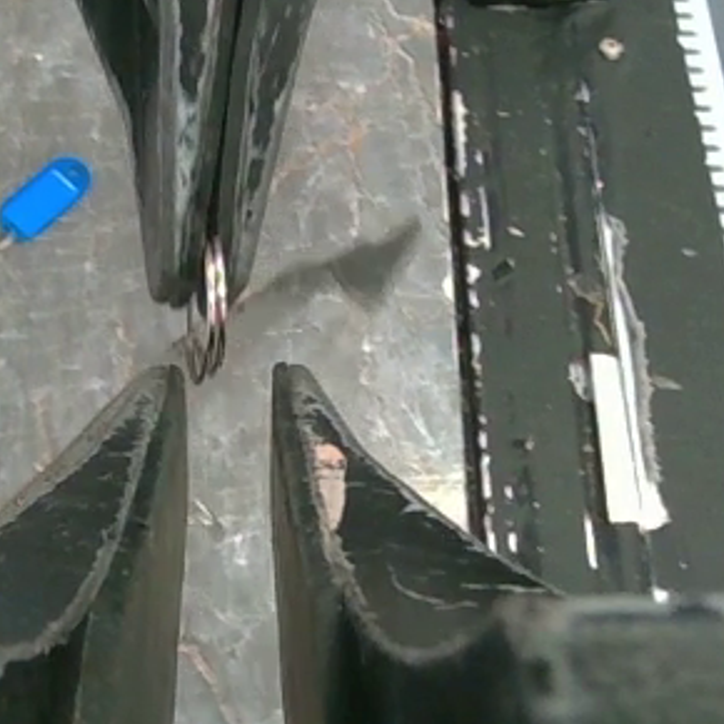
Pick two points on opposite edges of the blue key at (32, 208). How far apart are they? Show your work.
Actual span ~ 4.7 cm
Edges: (5, 233), (84, 164)
Span in pixels = sqrt((84 - 5)**2 + (233 - 164)**2) = 105 px
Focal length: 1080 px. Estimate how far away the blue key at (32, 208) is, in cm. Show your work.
Depth = focal length * actual span / span in pixels = 1080 * 4.7 / 105 = 48.3 cm
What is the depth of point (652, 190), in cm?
47.8
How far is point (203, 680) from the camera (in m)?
0.393
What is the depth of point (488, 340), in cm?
45.1
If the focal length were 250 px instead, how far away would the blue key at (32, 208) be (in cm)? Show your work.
Depth = focal length * actual span / span in pixels = 250 * 4.7 / 105 = 11.2 cm
